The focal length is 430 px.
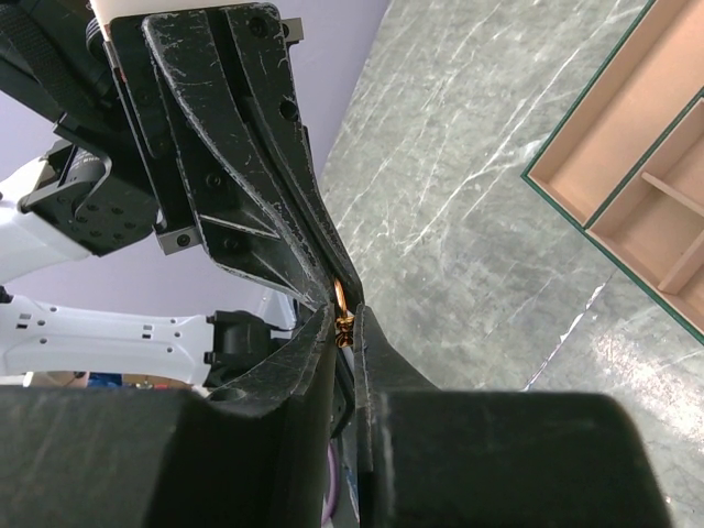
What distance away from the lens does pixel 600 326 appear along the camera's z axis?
254mm

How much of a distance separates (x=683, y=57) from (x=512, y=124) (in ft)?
0.409

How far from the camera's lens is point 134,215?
268 mm

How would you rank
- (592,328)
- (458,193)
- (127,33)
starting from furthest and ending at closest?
(458,193) > (592,328) > (127,33)

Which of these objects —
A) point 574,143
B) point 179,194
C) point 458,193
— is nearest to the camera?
point 179,194

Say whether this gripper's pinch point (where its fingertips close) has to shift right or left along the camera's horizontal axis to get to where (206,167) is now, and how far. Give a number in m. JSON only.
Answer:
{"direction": "left", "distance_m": 0.058}

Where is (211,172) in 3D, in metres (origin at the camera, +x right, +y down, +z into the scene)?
(-0.061, -0.037, 0.179)

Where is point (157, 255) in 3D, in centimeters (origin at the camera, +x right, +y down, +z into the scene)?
(-34.0, -1.0, 72.3)

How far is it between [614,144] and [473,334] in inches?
6.51

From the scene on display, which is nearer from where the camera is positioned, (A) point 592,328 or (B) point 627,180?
(B) point 627,180

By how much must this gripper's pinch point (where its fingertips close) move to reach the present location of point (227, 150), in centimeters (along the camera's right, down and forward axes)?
(-4.2, -5.8, 0.5)

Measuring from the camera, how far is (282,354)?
0.099 metres

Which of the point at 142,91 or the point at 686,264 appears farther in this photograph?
the point at 686,264

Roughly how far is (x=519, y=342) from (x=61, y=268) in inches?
27.63

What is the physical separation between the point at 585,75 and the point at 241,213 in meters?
0.259

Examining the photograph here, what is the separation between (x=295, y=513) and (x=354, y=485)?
15.70 inches

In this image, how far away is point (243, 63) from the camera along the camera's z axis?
0.159 m

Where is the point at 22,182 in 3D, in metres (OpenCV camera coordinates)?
(-0.222, -0.053, 0.282)

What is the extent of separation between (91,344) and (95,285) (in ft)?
1.143

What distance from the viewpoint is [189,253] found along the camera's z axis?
0.740 m

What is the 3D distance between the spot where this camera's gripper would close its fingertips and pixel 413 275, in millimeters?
285

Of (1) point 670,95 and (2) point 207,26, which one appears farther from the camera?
(1) point 670,95

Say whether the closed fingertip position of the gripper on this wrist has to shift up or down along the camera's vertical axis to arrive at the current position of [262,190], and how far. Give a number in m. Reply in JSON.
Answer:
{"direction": "up", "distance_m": 0.044}

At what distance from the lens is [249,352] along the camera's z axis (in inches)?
18.99

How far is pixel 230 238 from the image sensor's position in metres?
0.192

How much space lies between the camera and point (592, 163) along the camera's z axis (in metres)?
0.274

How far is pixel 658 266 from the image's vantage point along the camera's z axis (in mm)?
227
